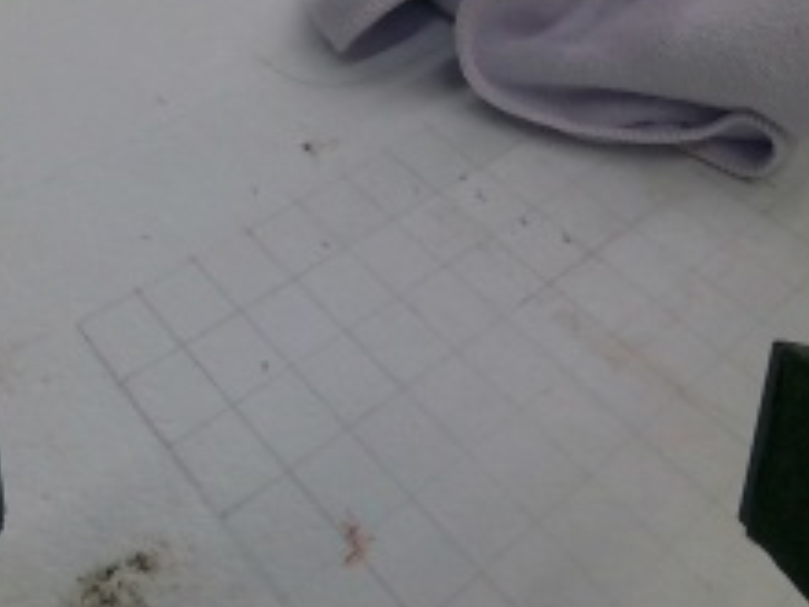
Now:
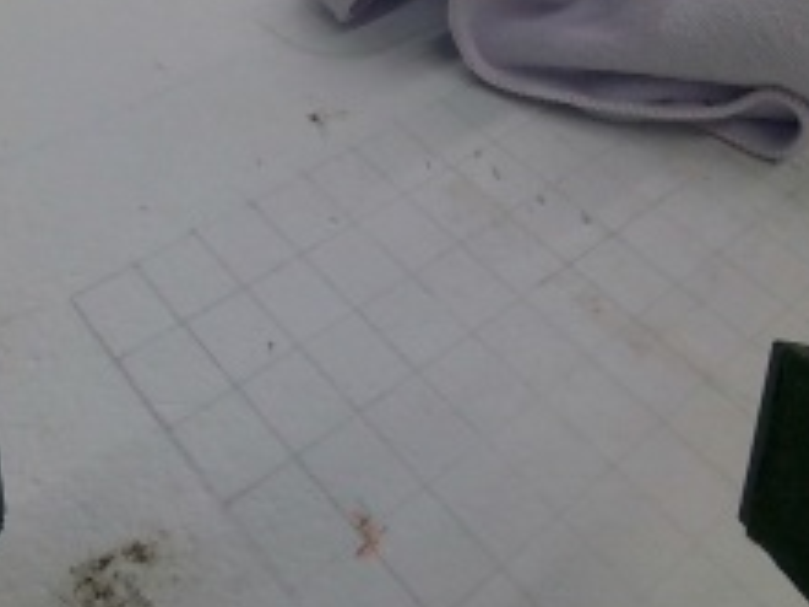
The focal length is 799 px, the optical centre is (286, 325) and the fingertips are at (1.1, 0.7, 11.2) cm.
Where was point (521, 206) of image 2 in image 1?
[504, 228]
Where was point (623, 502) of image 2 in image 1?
[598, 510]
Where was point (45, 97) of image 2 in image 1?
[53, 132]
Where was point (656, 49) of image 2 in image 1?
[642, 67]
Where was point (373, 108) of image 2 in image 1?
[363, 137]
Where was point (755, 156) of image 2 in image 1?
[731, 175]
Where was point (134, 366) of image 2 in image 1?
[137, 387]
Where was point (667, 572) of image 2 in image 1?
[639, 575]
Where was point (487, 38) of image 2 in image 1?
[486, 57]
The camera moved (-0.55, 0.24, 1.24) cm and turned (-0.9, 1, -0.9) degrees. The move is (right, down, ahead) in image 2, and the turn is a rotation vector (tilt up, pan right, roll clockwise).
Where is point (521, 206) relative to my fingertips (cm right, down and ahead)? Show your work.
In image 1: (504, 228)
Lens distortion: small
With the camera's turn undone = (504, 228) rotated by (0.9, -1, 0.9) degrees = (491, 219)
Parallax in x = 491 - 521 = -30 px
Pixels from centre = 491 - 286 = 205 px
Depth = (focal length * move right - pixels from centre * move ahead) / parallax = (799 * (-0.55) - 205 * 1.24) / (-30) = (-439.45 - 254.2) / (-30) = -693.65 / (-30) = 23.1 cm
Right of the camera = (x - centre x) * depth / focal length = (521 - 286) * 23.1 / 799 = 6.8 cm
Down from the camera = (y - centre y) * depth / focal length = (206 - 325) * 23.1 / 799 = -3.4 cm
From the fingertips = (right, down, depth) - fingertips = (6.8, -3.4, 23.1) - (1.1, 0.7, 11.2) = (5.7, -4.1, 11.9) cm
Between the fingers? no
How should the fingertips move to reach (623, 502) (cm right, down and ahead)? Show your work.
In image 1: (598, 510)
Lens distortion: small
With the camera's turn undone = (598, 510) rotated by (0.9, -1, 0.9) degrees = (578, 500)
Parallax in x = 578 - 623 = -45 px
Pixels from centre = 578 - 286 = 292 px
Depth = (focal length * move right - pixels from centre * move ahead) / parallax = (799 * (-0.55) - 292 * 1.24) / (-45) = (-439.45 - 362.08) / (-45) = -801.53 / (-45) = 17.8 cm
Right of the camera = (x - centre x) * depth / focal length = (623 - 286) * 17.8 / 799 = 7.5 cm
Down from the camera = (y - centre y) * depth / focal length = (502 - 325) * 17.8 / 799 = 3.9 cm
From the fingertips = (right, down, depth) - fingertips = (7.5, 3.9, 17.8) - (1.1, 0.7, 11.2) = (6.4, 3.2, 6.6) cm
Between the fingers? no
